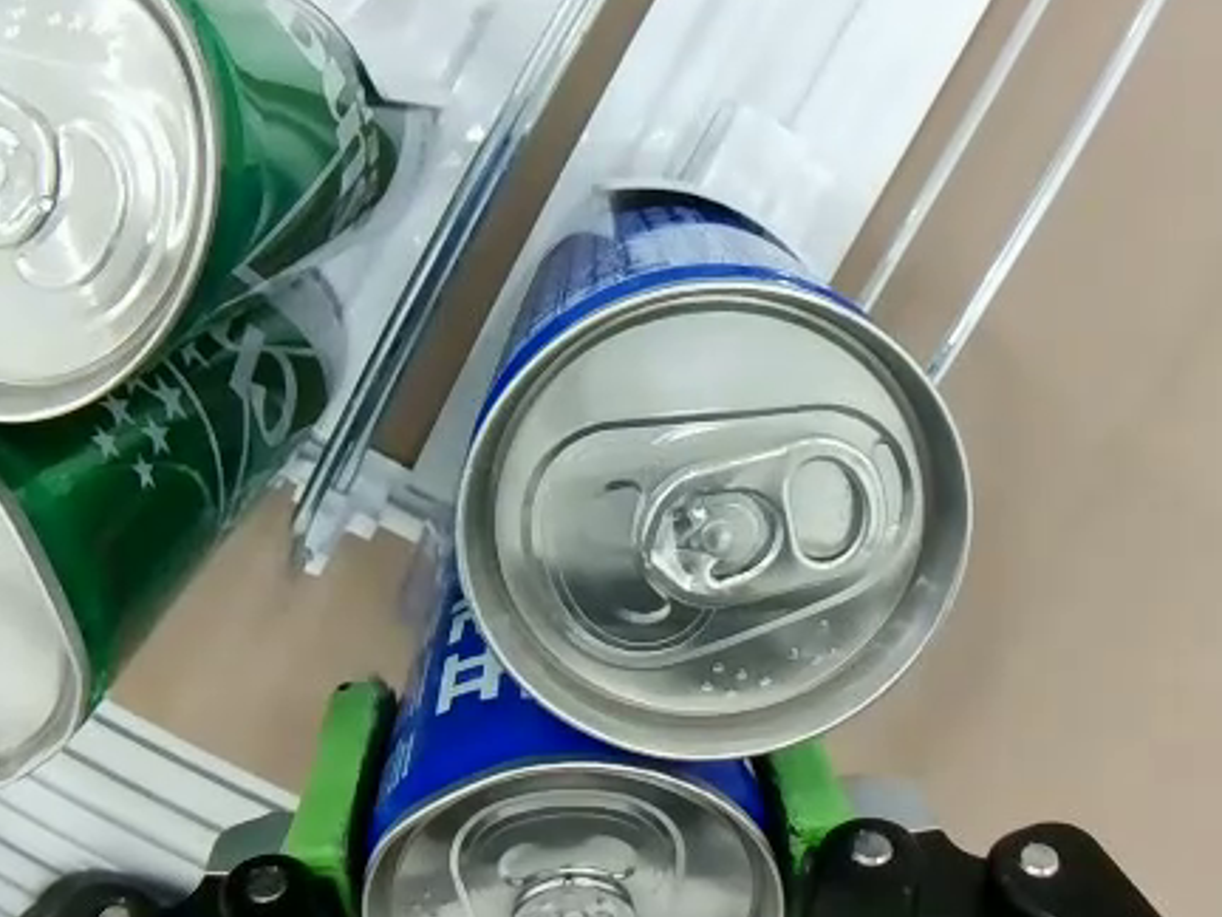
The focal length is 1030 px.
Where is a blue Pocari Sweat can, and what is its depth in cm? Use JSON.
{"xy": [717, 505], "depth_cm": 9.8}
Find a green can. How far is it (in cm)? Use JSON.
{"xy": [89, 137], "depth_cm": 8.2}
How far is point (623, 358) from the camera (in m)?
0.094
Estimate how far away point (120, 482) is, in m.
0.116
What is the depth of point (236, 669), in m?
0.259
